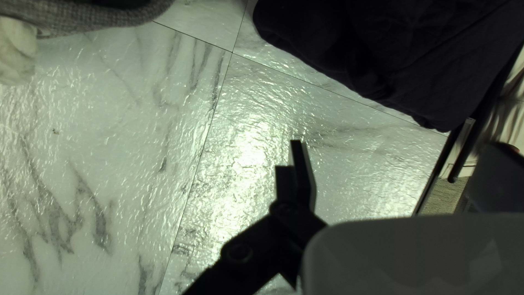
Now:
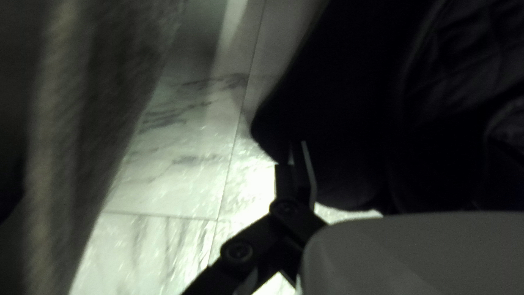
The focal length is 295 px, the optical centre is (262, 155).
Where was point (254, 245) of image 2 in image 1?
on the gripper
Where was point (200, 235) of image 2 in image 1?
[218, 62]
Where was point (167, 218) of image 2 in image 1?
[196, 39]
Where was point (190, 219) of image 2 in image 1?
[212, 45]
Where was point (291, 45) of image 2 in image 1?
out of view
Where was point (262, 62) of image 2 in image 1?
out of view
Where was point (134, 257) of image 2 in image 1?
[168, 66]
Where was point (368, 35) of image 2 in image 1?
out of view
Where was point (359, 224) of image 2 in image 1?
on the gripper
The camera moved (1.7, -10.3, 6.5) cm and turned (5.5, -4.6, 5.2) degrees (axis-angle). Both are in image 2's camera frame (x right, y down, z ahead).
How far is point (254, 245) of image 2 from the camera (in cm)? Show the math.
In image 1: it moves with the camera, so can't triangulate
Depth by eye ≈ 9.6 cm
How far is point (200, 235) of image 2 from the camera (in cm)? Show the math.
In image 1: (218, 62)
Lens distortion: small
With the camera's turn undone = (218, 62) rotated by (-5.5, 4.6, -5.2) degrees = (236, 96)
Shift in y = 96 - 235 = -139 px
Pixels from centre = 96 - 155 = -59 px
Depth = (focal length * move down - pixels from centre * move ahead) / shift = (295 * (-10.3) - (-59) * 6.5) / (-139) = (-3038.5 - (-383.5)) / (-139) = -2655 / (-139) = 19.1 cm
